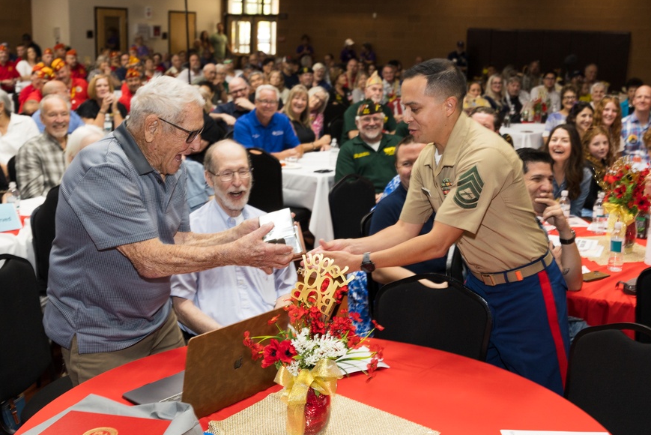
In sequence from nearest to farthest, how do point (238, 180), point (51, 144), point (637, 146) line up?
point (238, 180) → point (51, 144) → point (637, 146)

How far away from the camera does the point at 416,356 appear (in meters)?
2.38

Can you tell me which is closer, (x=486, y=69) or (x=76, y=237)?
(x=76, y=237)

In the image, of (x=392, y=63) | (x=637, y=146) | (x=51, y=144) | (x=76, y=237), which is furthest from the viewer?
(x=392, y=63)

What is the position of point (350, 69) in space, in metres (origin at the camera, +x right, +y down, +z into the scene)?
(0.51, -3.03, 14.06)

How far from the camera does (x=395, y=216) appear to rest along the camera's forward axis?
10.8ft

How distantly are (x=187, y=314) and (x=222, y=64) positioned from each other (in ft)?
29.9

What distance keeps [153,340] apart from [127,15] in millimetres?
17987

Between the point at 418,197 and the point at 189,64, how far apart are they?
12837 millimetres

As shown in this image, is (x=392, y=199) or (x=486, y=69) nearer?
(x=392, y=199)

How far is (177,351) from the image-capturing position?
2.40 meters

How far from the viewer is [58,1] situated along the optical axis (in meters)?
17.7

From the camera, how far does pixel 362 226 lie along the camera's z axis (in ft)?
12.9

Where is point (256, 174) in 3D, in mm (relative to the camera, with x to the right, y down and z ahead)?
(-550, -345, 5519)

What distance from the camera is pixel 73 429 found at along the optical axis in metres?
1.72

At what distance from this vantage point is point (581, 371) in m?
2.30

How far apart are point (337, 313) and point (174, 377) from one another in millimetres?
590

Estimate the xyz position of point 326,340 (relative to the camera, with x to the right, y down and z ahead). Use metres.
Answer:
(0.00, 0.30, 1.70)

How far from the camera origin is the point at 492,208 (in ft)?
8.46

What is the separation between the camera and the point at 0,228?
402cm

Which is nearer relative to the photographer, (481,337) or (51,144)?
(481,337)

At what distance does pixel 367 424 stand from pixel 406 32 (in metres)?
17.2

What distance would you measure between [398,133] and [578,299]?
4178mm
